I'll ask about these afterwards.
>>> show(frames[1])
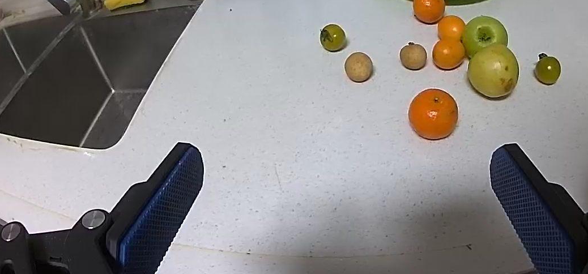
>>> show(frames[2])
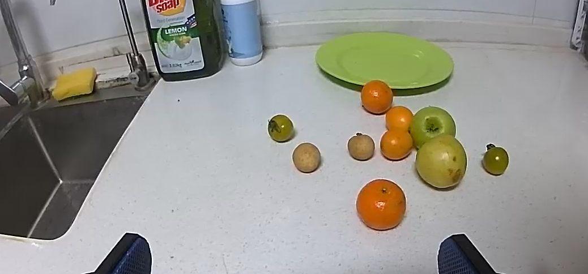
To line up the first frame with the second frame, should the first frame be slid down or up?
down
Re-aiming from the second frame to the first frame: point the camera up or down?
down
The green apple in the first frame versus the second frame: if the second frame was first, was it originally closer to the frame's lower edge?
yes
